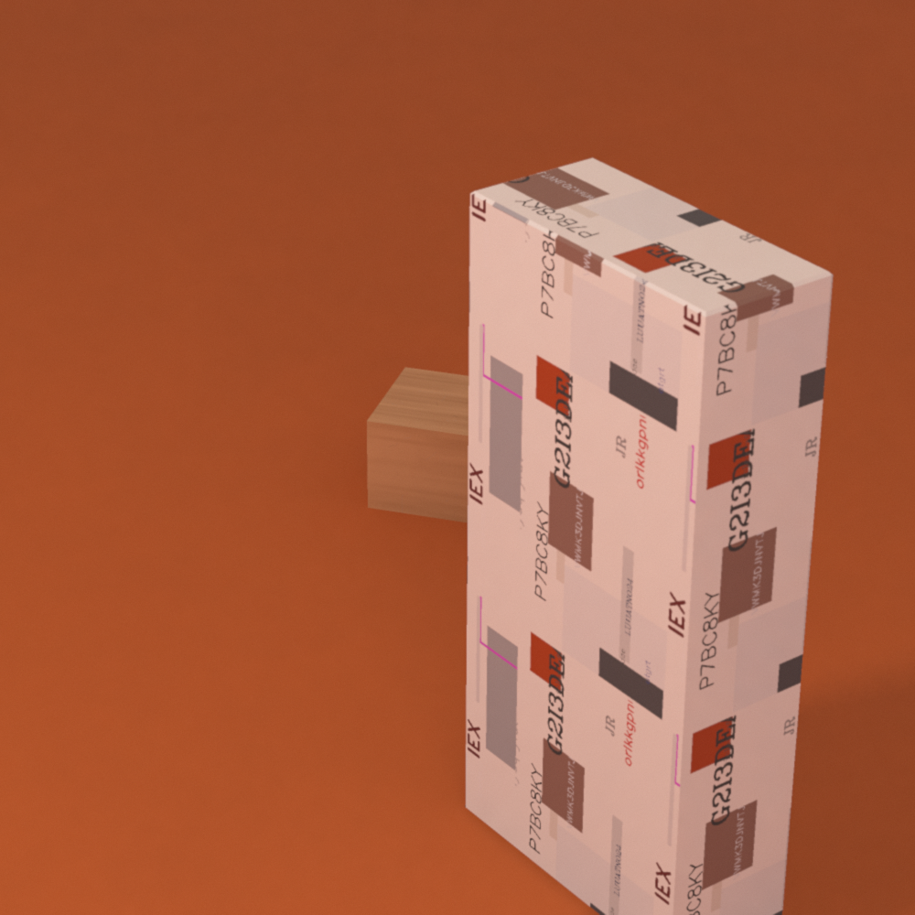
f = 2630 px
Looking at this photo, would you say pixel 575,603 is nearer to the camera than pixel 831,339? True or false? -> true
What's the depth of the box located at 638,538 in this frame, in cm? A rough figure will do. -> 63
Tell me by how much pixel 201,192 is farther from the camera than pixel 713,465. I need it in cm. A rough figure will do. -> 52
Report the depth value at pixel 471,491. I need it in cm. A rough figure will do. -> 69
Given pixel 462,382 and pixel 742,610, return the one closer to the camera. -> pixel 742,610
Please estimate how far pixel 471,491 lies from the box located at 638,538. I need it in cm. A rough figure will do. -> 7
